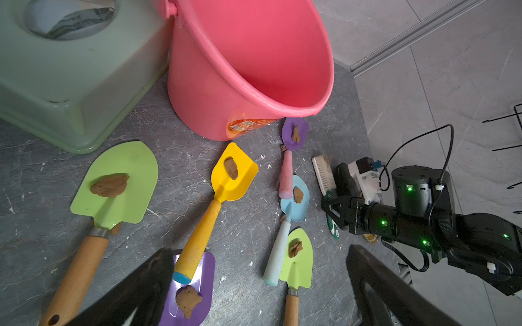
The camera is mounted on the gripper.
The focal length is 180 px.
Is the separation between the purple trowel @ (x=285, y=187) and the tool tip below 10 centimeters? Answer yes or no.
no
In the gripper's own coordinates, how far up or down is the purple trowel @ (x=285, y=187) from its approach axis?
11.5 centimeters down
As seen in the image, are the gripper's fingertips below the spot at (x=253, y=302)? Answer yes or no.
no
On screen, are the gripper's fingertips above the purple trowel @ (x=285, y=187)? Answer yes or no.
no
